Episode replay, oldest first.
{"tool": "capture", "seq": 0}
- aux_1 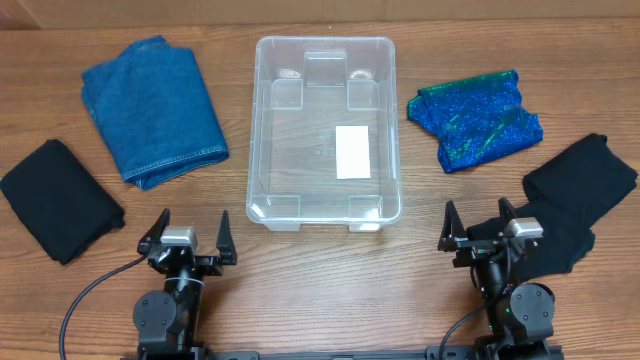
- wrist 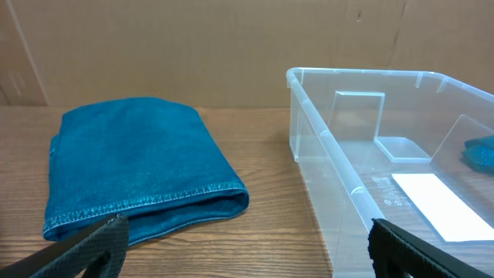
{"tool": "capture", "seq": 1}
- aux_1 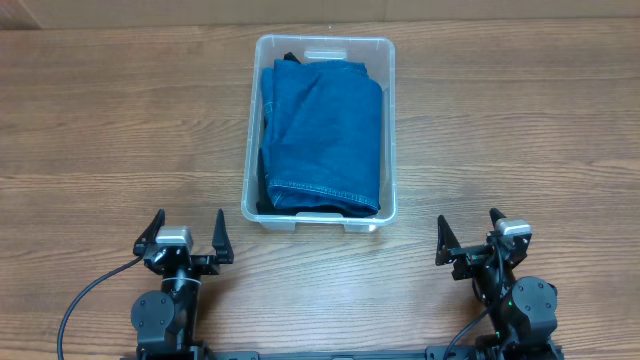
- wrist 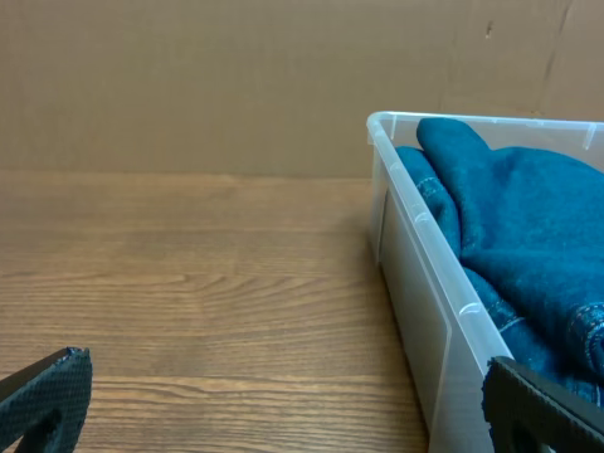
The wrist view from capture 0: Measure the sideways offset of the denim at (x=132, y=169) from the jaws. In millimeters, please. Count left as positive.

141

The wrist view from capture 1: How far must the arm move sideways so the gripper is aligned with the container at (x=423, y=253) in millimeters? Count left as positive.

-75

